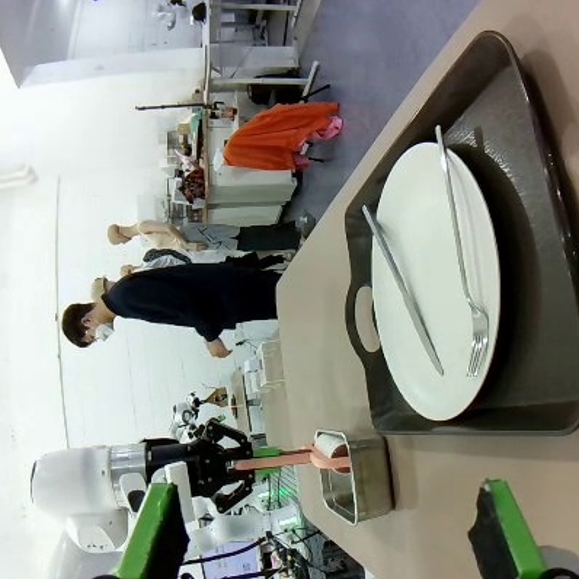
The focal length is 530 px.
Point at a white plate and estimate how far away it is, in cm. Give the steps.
Pixel: (413, 217)
Opposite edges: (436, 147), (436, 419)
Span in the image = 419 - 147 = 272 px
Actual span ≈ 25.1 cm
Depth = focal length × actual span / span in the image = 530 × 25.1 / 272 = 48.9 cm
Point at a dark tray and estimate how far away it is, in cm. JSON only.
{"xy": [543, 186], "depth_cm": 33.9}
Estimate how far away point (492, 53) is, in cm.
33.7
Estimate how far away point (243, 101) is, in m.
3.860
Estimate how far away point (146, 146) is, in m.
4.171
